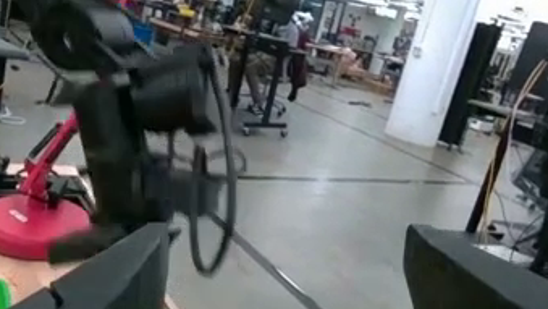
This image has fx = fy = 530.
Operator: Need to know if the surface at (256, 180) is further from the camera than the surface at (388, 5). True or false?
Robot: false
Operator: The surface at (36, 164) is how far from the camera?
Robot: 2.2 feet
Operator: At what distance from the camera does the surface at (351, 206) appear?
Robot: 13.0 feet
